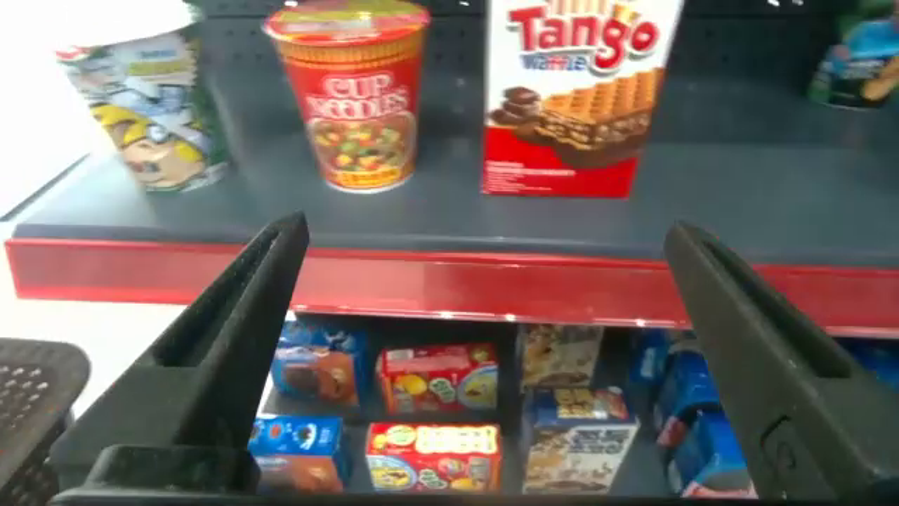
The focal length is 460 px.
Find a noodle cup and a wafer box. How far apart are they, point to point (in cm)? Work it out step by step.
Noodle cup: at (349, 92), depth ≈ 25.9 cm
Wafer box: at (579, 92), depth ≈ 26.0 cm
Difference across the image ≈ 13.0 cm
Depth difference = 26.0 - 25.9 = 0.1 cm
Total distance = √(difference across the image² + depth difference²) = √(13.0² + 0.1²) = 13.0 cm
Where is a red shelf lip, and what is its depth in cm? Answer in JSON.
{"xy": [450, 274], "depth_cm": 26.9}
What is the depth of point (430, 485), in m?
0.524
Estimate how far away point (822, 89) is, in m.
0.418
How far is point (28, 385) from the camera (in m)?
0.280
